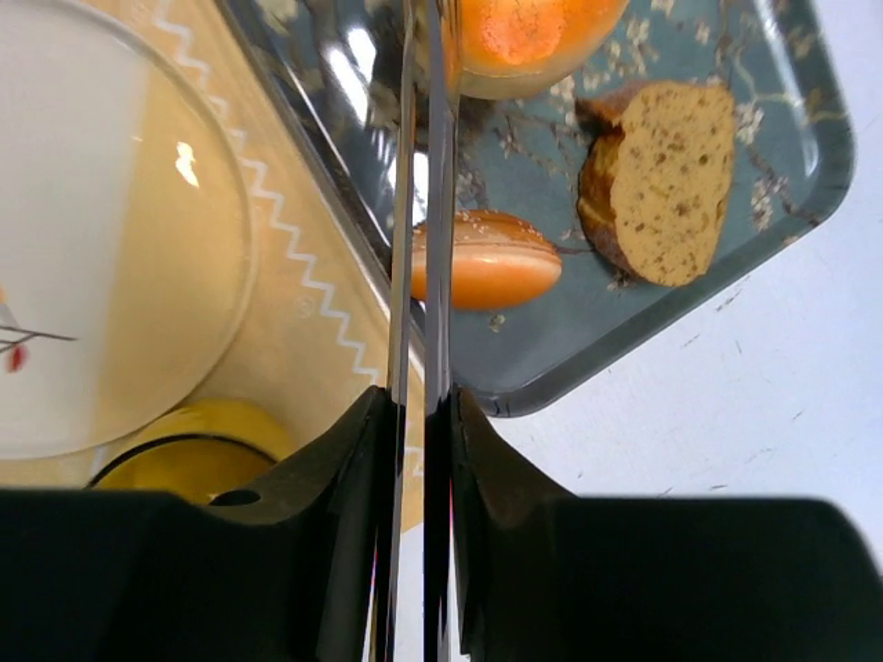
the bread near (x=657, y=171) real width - 8.8 cm
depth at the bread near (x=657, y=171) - 29.5 cm
